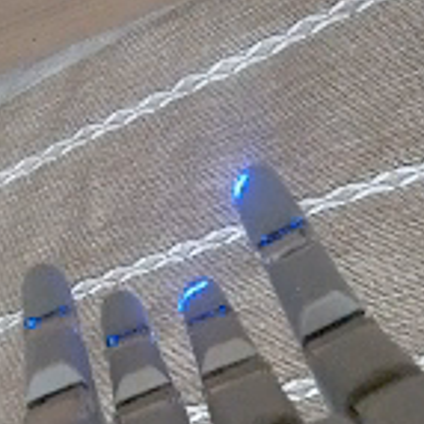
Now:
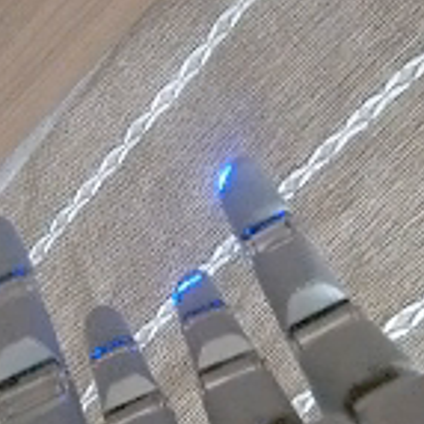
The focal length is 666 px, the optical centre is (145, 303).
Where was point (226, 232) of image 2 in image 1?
[232, 222]
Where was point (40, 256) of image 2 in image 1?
[53, 156]
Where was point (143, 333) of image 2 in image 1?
[118, 273]
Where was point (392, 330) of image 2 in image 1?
hidden
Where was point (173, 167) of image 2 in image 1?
[204, 137]
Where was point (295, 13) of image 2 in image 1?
[374, 50]
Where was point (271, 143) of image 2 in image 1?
[300, 161]
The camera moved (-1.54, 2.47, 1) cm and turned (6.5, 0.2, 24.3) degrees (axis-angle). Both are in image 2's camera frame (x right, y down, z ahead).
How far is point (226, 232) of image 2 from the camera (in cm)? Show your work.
In image 1: (232, 222)
Lens distortion: small, but non-square pixels can throw off triangulation
Depth: about 44.9 cm
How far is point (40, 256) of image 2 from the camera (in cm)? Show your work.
In image 1: (53, 156)
Lens distortion: small, but non-square pixels can throw off triangulation
Depth: about 52.3 cm
